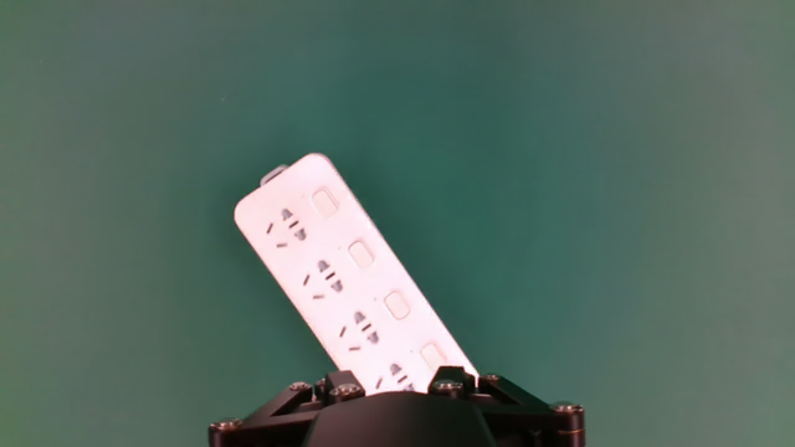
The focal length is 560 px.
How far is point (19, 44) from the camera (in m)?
0.389
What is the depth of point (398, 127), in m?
0.405
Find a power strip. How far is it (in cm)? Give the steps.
Pixel: (304, 224)
Endpoints: (306, 321), (396, 258)
Apparent span = √((396 - 306)² + (321 - 258)²) = 110 px
Real span ≈ 7.4 cm
Distance = focal length × real span / apparent span = 560 × 7.4 / 110 = 37.7 cm
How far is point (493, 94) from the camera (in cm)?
41.0
